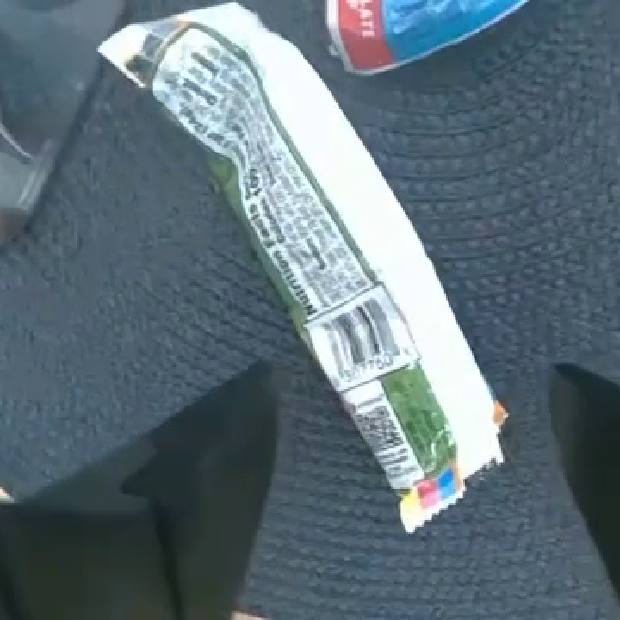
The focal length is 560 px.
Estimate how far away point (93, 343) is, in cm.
15.7
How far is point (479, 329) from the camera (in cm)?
15.2
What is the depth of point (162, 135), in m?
0.148
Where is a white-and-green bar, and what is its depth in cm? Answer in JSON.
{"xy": [314, 257], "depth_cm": 13.1}
